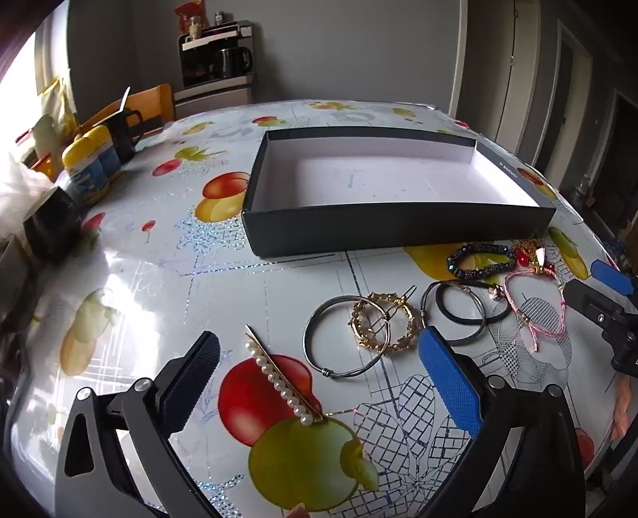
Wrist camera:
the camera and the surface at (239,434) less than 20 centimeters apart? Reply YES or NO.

YES

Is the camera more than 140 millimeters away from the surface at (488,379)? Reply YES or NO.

NO

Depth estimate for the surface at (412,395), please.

About 10.7 centimeters

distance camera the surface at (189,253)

About 17.9 centimeters

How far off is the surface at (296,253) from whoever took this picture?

About 17.2 centimeters

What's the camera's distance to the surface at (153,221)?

About 21.2 centimeters

